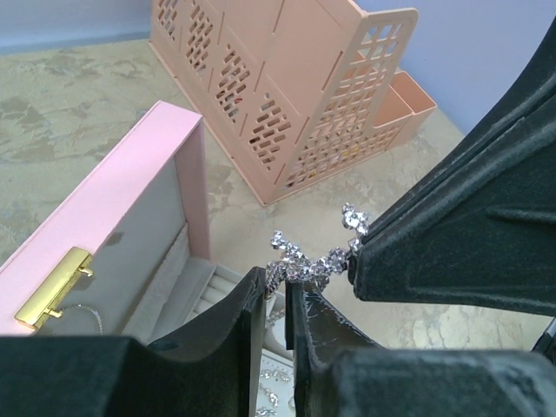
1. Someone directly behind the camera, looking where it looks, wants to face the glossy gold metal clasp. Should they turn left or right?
left
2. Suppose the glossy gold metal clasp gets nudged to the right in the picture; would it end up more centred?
yes
